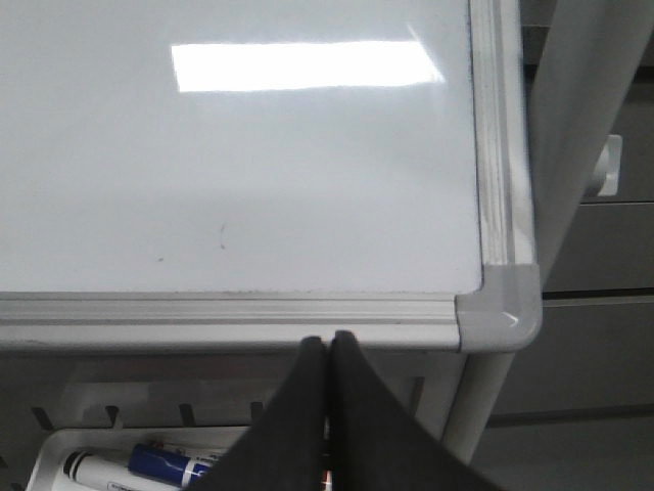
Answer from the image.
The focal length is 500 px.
1. How far should the hand move laterally to line up with the blue-capped marker seen at (x=154, y=466)? Say it as you would aloud.
left by four inches
2. sideways offset the white tray seen at (x=61, y=450) vs gripper
Say it as you would aloud.
left by six inches
3. How far ahead, along the approach direction, is the white tray seen at (x=61, y=450) from the gripper fingers? Say it as you would aloud.
six inches
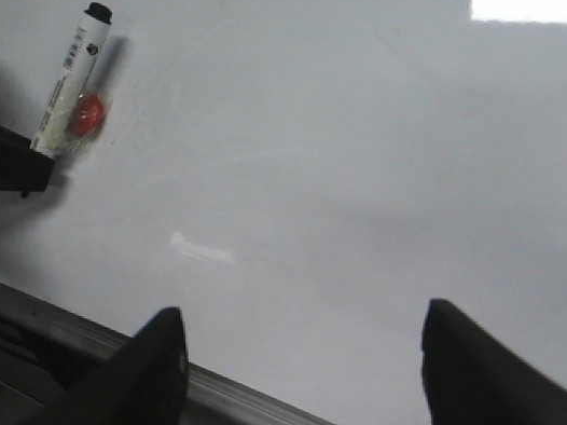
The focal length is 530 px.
4. How far should the hand move laterally to line up with the marker seen at (x=71, y=80)? Say it as you would aloud.
left by five inches
5. How far ahead, along the approach direction, is the rail seen at (x=282, y=413) from the gripper fingers? Say it as you would aloud.
five inches
